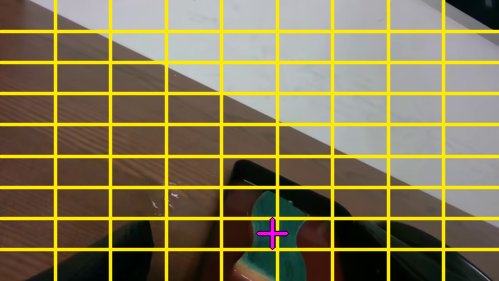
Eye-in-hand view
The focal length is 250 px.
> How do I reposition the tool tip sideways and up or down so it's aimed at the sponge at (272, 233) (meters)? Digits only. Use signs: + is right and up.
[+0.025, -0.163]
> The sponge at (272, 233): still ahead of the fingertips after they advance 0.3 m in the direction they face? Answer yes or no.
No.
